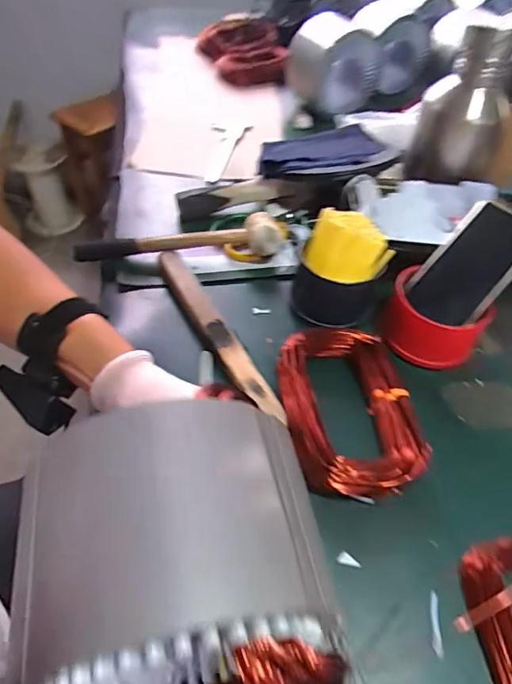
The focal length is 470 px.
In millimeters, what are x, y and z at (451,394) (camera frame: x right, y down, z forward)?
(212, 57, 510)

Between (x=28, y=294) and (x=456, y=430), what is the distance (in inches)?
16.35

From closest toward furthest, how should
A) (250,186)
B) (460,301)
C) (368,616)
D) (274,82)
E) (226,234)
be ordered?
(368,616), (460,301), (226,234), (250,186), (274,82)

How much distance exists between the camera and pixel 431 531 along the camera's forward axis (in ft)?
1.32

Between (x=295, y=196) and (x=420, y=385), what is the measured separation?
13.57 inches

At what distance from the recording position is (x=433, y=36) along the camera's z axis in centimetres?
98.9

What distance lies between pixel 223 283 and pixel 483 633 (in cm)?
43.5

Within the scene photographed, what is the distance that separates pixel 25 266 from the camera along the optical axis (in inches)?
15.34

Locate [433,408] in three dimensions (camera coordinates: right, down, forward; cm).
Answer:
(18.5, 6.9, 49.0)

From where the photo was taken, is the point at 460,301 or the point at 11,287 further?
the point at 460,301

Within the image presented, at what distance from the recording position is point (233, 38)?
1.16m

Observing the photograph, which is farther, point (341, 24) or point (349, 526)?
point (341, 24)

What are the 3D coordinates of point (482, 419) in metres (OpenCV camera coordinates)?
(0.236, 0.080, 0.489)

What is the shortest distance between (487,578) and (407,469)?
0.327 ft

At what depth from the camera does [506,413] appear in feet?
1.61

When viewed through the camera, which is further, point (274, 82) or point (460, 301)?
point (274, 82)

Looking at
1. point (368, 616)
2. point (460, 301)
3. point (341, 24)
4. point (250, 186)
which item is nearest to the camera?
point (368, 616)

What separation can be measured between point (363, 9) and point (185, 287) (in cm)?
81.3

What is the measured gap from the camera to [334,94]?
0.95 metres

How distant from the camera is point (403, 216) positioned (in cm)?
66.9

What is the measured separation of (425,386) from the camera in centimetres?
51.4

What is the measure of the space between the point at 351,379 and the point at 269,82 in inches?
32.84

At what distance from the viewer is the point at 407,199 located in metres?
0.66
